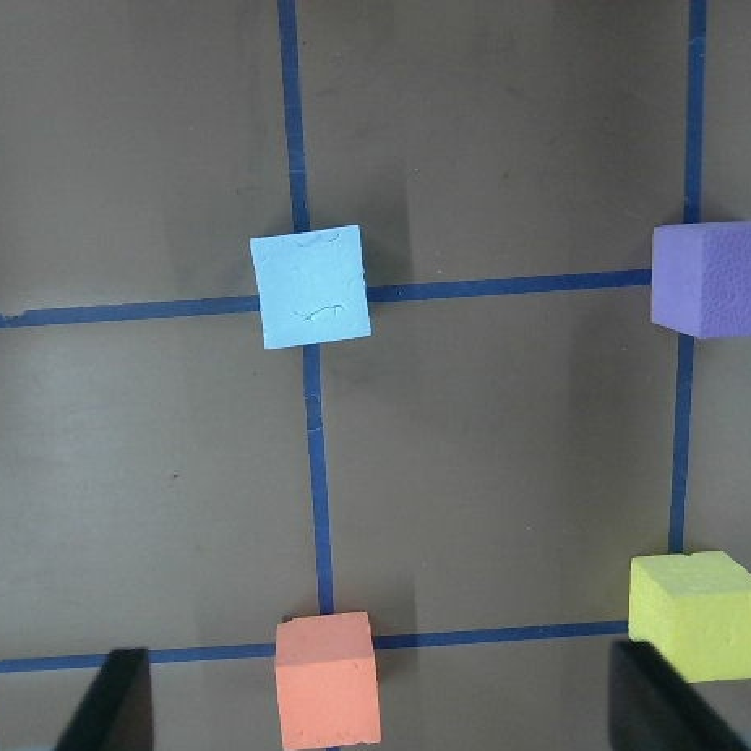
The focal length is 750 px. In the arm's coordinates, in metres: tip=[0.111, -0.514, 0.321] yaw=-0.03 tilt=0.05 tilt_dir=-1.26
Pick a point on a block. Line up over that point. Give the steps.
Block: pixel (325, 652)
Going straight down, the gripper lands at: (333, 404)
Offset right in the image ≈ -0.009 m
Offset up in the image ≈ -0.148 m
Image right, in the arm's axes = (cos(yaw), sin(yaw)) = (cos(-0.03), sin(-0.03)) = (1.000, -0.030)
Image up, in the arm's axes = (-sin(yaw), cos(yaw)) = (0.030, 1.000)
Move = offset right × image right + offset up × image up = -0.009 × (1.000, -0.030) + (-0.148) × (0.030, 1.000) = (-0.013, -0.148) m
New position = tip + move = (0.111, -0.514) + (-0.013, -0.148) = (0.098, -0.662) m
Distance to move = √((-0.013)² + (-0.148)²) = 0.149 m
Lined up before the move (within 0.02 m)? 0.149 ≥ 0.02, so no
